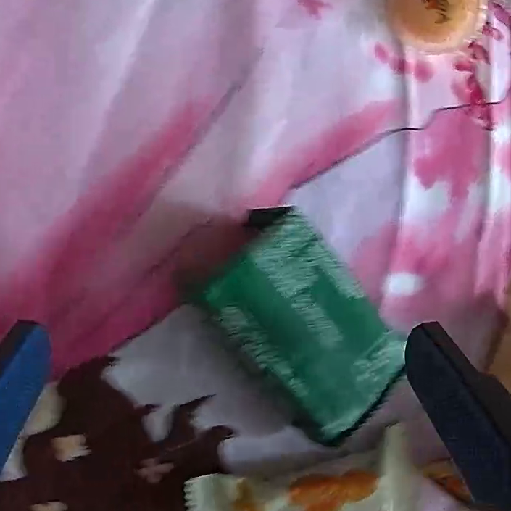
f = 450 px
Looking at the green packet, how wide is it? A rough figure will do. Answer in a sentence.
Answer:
Side to side, the width of the green packet is about 4 cm.
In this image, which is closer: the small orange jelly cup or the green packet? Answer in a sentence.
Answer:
Of the small orange jelly cup and the green packet, the one in front from the camera's view is the green packet.
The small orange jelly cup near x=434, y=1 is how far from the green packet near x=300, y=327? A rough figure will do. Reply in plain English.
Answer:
Straight-line distance, the green packet to the small orange jelly cup: 14 cm.
